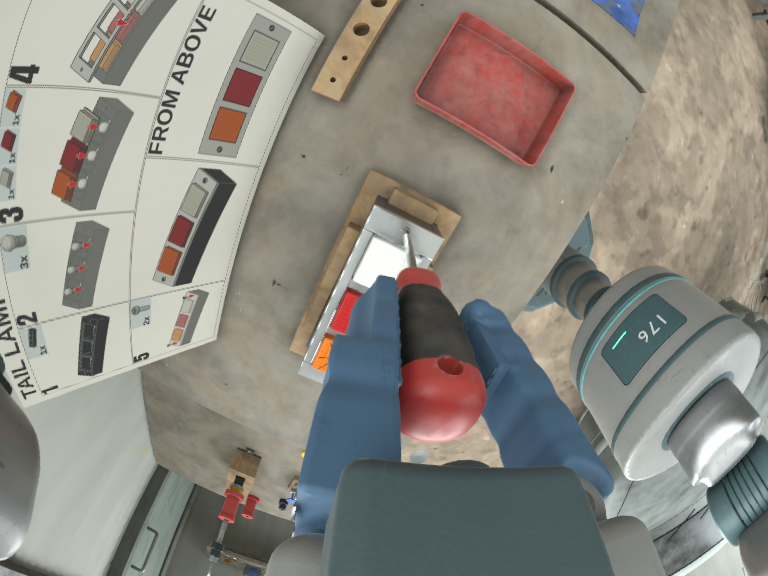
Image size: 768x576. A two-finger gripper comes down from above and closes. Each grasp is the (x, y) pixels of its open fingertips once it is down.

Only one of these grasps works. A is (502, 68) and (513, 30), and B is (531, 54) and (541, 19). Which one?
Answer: A

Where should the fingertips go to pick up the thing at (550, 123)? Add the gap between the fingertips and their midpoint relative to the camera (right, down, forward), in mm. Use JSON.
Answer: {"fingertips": [[509, 69], [515, 34]], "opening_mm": 45, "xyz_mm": [135, -247, 240]}

